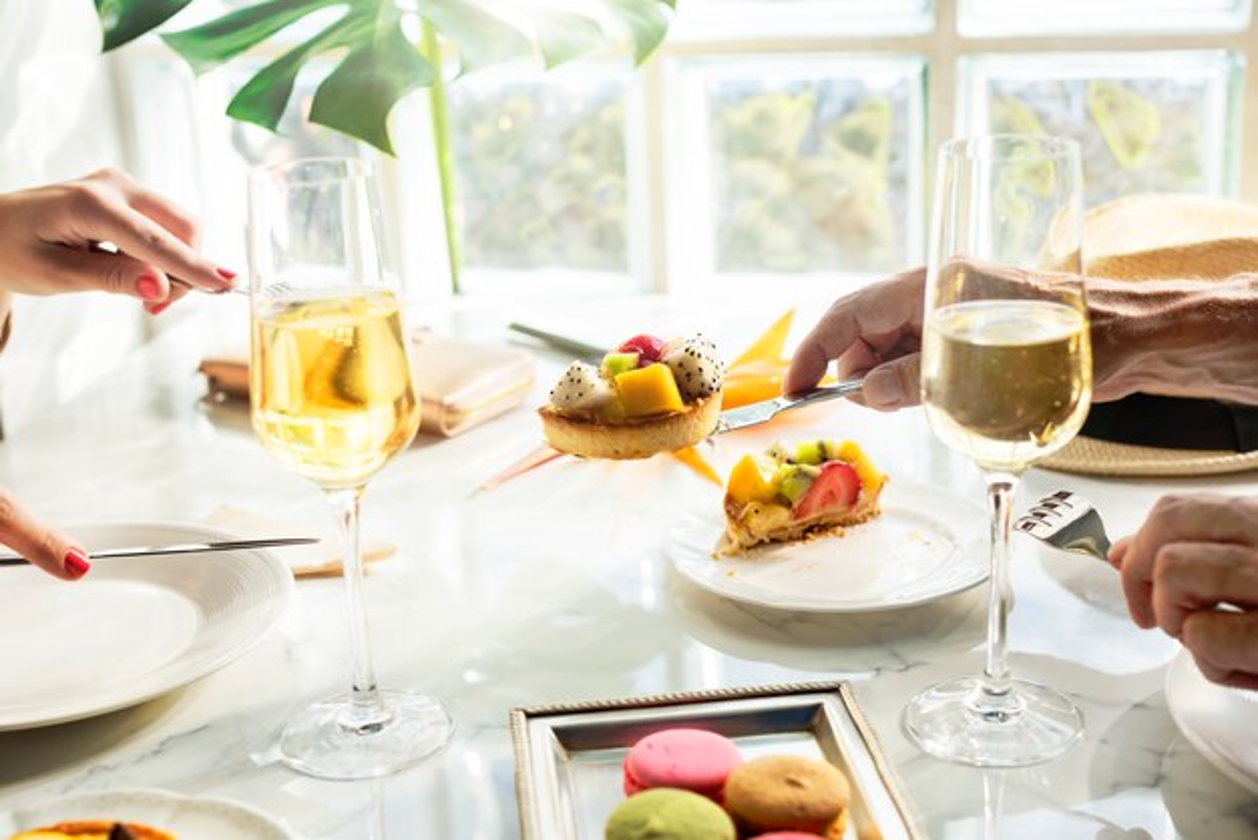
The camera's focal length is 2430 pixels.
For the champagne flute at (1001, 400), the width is 6.1 centimetres.
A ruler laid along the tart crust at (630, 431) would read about 7.8 centimetres.
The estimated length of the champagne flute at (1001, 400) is 23.4 centimetres.
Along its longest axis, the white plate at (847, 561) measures 13.9 centimetres.
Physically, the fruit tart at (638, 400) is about 8.8 centimetres in length.
